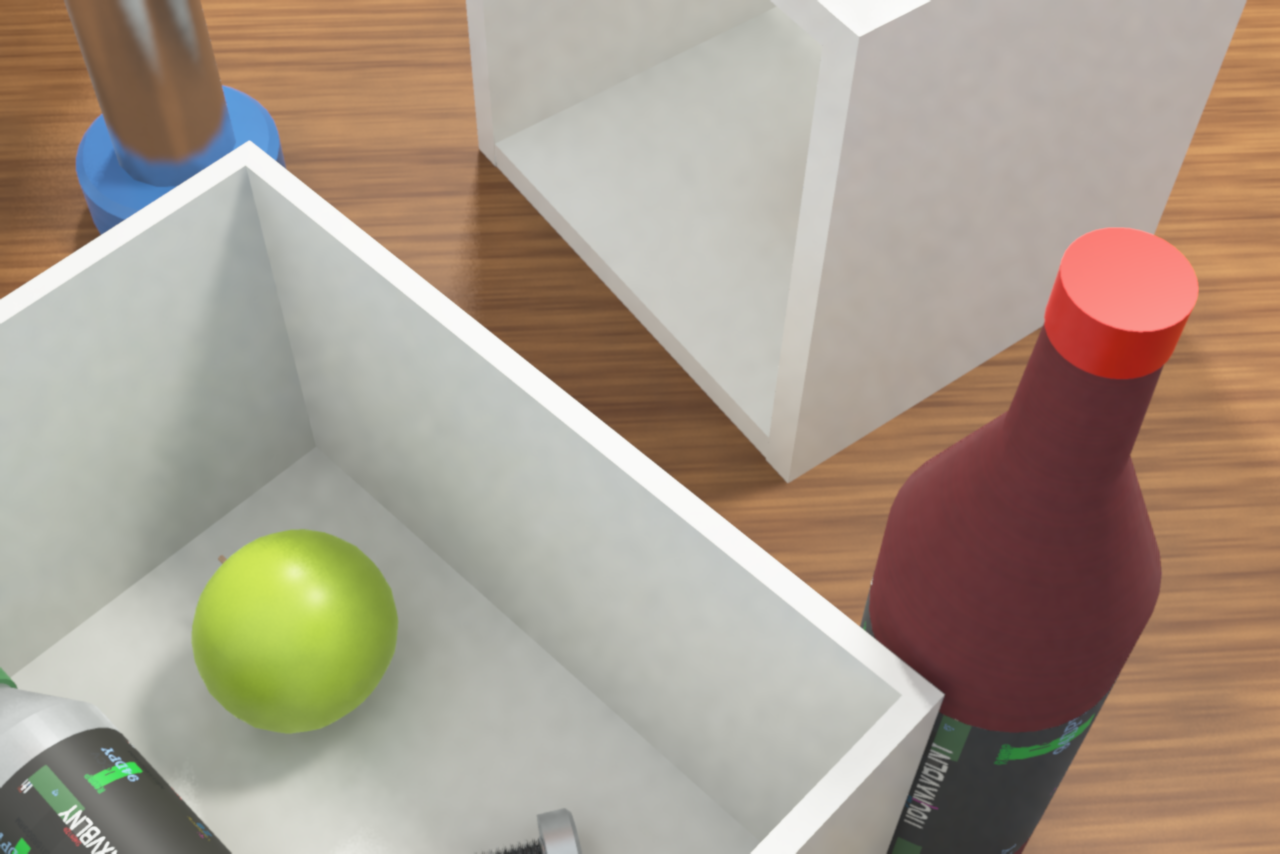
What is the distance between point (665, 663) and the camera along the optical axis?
22.12 inches

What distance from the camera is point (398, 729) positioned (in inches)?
24.56

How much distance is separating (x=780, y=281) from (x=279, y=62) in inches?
11.40

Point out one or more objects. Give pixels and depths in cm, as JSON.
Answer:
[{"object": "bottle", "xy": [1032, 553], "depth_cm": 41.9}]

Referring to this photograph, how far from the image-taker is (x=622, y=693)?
610mm

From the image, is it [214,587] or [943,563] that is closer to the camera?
[943,563]

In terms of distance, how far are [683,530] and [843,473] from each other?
0.22 metres

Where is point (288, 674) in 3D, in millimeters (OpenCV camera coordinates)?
(-121, 85, 571)

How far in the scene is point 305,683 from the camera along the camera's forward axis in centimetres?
57.4

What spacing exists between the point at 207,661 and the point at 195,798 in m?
0.06

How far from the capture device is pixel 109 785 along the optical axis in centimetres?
53.5

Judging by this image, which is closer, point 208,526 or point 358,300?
point 358,300

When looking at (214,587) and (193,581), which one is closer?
(214,587)

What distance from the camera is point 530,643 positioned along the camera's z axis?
64.6cm

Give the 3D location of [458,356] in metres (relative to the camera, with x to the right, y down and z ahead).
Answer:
(-0.058, -0.023, 0.530)

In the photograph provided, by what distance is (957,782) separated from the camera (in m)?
0.50

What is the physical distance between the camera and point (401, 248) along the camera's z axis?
767mm

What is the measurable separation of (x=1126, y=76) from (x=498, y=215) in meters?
0.30
